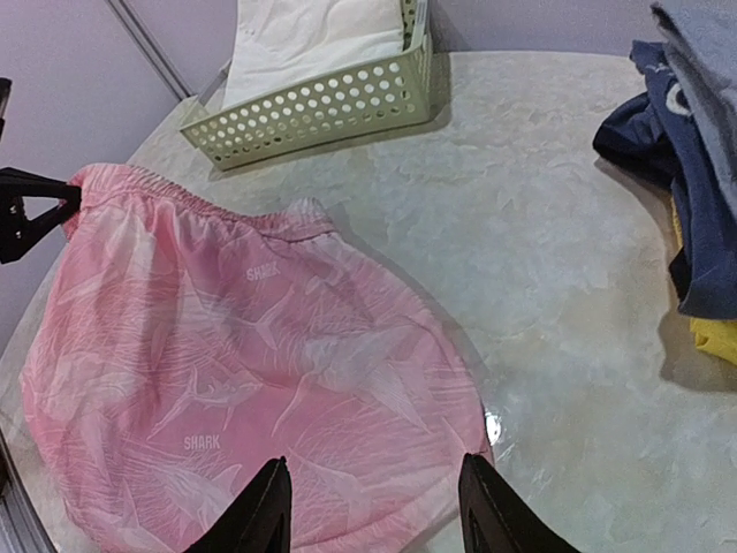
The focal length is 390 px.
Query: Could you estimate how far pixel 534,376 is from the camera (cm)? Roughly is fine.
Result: 21 cm
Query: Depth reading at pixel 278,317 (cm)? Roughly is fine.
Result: 25 cm
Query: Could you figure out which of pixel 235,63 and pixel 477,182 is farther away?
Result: Pixel 235,63
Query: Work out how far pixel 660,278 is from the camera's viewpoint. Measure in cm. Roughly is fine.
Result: 20 cm
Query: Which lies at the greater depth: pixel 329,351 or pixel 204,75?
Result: Pixel 204,75
